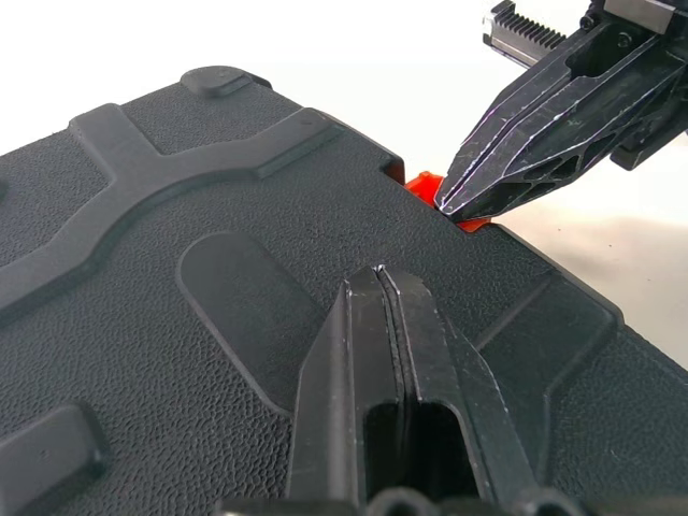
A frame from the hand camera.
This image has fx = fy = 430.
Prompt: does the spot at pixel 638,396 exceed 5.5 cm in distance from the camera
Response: yep

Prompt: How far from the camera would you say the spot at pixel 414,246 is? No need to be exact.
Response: roughly 12 cm

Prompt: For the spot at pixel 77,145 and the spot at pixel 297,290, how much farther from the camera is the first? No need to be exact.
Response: roughly 4 cm

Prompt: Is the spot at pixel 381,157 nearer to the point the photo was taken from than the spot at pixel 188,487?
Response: nope

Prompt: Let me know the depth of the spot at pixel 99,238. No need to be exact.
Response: roughly 12 cm

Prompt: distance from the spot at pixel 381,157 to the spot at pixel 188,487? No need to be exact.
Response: roughly 11 cm

